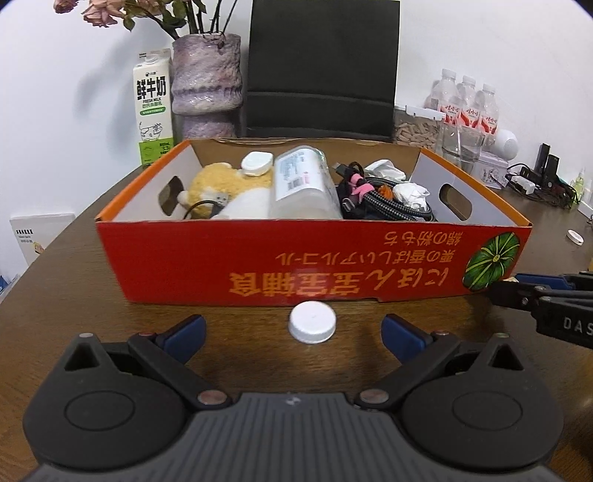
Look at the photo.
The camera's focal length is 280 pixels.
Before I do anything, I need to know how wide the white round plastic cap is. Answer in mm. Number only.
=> 30
